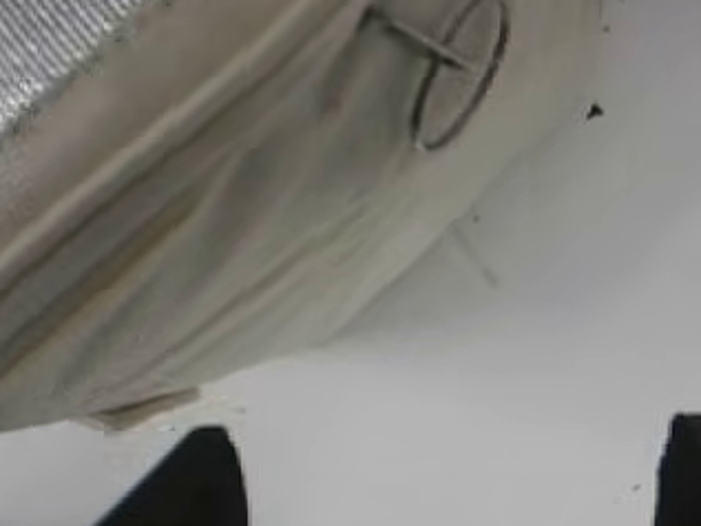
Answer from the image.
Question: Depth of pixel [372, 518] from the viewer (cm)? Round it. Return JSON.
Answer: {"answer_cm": 26}

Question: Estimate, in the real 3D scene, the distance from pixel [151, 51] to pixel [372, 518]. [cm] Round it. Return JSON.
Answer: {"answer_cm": 15}

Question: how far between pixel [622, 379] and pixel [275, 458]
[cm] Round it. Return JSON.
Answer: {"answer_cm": 9}

